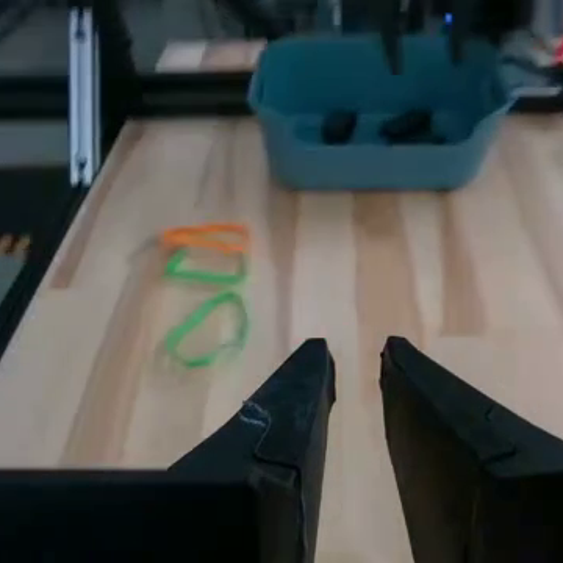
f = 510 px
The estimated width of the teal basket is 19 centimeters.
